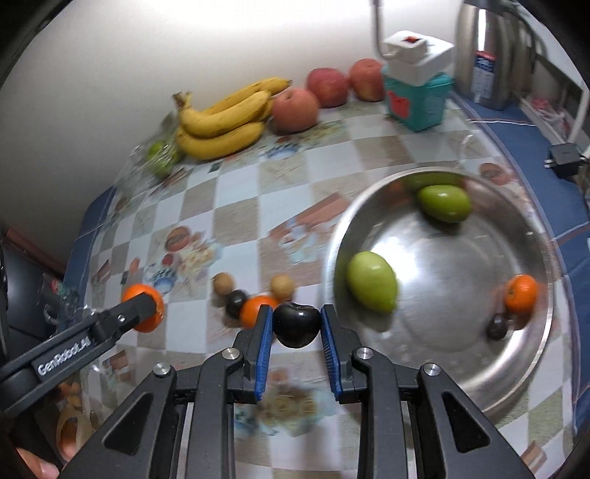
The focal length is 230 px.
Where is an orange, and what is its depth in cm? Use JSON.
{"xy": [249, 313], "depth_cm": 18.3}
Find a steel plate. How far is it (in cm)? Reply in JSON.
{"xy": [453, 272], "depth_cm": 17.2}
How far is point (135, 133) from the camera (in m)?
0.392
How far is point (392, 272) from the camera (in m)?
0.161
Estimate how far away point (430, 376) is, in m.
0.061
